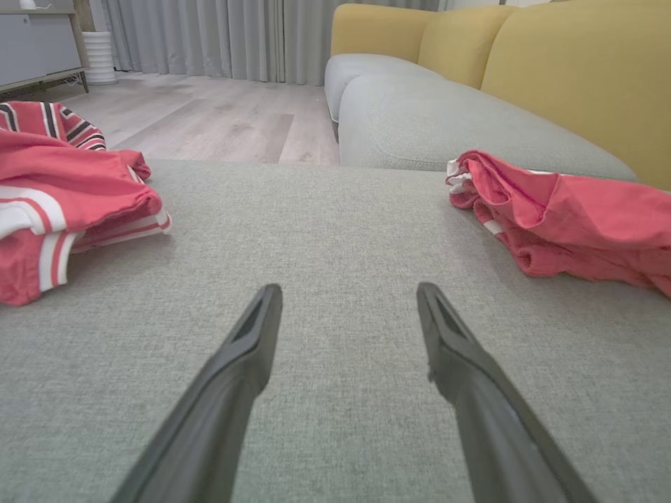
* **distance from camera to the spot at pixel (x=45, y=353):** 0.5 feet.
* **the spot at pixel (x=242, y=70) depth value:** 11.1 feet.
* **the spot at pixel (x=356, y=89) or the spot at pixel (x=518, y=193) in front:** The spot at pixel (x=518, y=193).
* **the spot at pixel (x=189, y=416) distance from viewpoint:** 0.2 feet.
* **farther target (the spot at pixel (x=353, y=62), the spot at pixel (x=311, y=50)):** The spot at pixel (x=311, y=50).
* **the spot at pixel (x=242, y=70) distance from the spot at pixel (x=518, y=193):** 12.3 feet.
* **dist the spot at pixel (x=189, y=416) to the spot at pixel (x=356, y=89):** 4.4 feet.
